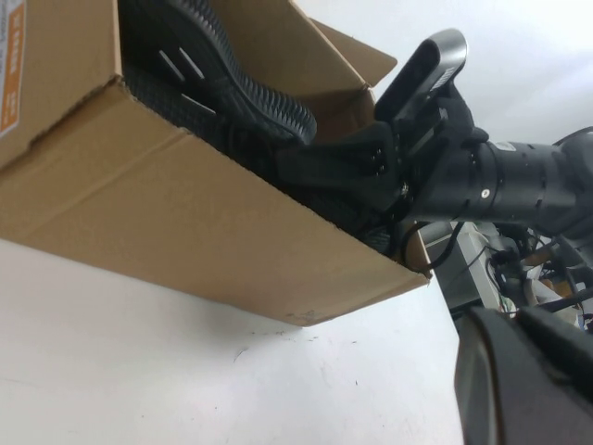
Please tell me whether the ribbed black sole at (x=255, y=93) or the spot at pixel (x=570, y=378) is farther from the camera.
ribbed black sole at (x=255, y=93)

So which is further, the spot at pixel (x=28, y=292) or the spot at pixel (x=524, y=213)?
spot at pixel (x=524, y=213)

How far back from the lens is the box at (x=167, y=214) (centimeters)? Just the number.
29.0

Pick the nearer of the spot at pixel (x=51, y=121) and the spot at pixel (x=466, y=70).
spot at pixel (x=51, y=121)

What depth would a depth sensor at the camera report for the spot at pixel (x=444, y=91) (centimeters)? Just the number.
37.4

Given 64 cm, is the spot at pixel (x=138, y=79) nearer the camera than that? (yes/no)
yes

